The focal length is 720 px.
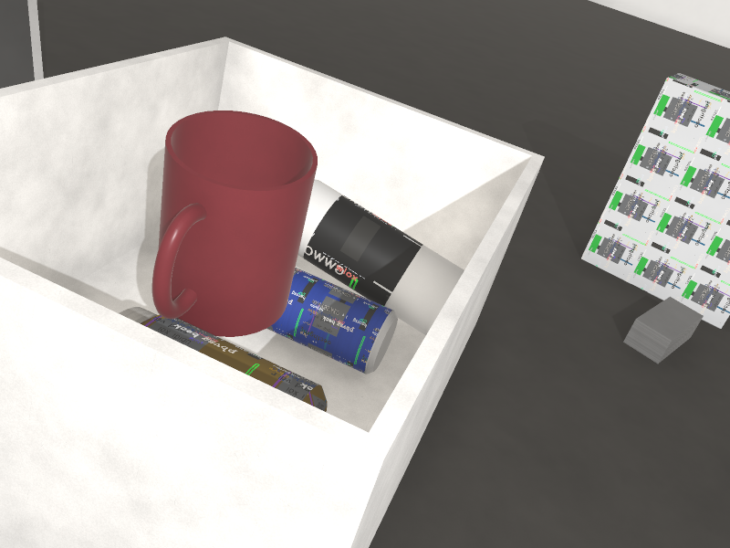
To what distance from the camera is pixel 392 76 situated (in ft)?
4.402

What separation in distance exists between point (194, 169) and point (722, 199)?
564 millimetres

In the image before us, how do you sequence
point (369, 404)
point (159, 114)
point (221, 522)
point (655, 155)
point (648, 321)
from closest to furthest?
point (221, 522)
point (369, 404)
point (159, 114)
point (648, 321)
point (655, 155)

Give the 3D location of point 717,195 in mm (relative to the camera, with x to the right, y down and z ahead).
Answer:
(369, -82, 754)

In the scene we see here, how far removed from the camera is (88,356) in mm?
279

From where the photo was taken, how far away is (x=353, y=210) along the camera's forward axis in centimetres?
55.9

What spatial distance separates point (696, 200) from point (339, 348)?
0.457 metres

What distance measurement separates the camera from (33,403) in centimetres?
30.2

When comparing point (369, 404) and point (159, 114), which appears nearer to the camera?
point (369, 404)

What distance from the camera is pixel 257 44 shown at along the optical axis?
1.288 meters

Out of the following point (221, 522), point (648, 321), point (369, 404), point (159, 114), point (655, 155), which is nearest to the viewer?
point (221, 522)

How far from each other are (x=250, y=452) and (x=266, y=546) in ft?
0.150

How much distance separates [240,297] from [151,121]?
0.698 feet

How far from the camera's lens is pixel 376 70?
1.345 m

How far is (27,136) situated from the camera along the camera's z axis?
1.470 ft

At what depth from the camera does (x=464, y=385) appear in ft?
1.917

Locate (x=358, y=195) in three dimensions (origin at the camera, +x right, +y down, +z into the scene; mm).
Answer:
(-6, -70, 650)

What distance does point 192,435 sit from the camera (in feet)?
0.905

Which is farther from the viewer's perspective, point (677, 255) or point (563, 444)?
point (677, 255)

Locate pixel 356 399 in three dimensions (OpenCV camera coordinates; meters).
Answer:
(-0.006, 0.092, 0.530)

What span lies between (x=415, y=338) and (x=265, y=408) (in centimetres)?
37.0

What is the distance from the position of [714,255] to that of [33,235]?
2.177ft
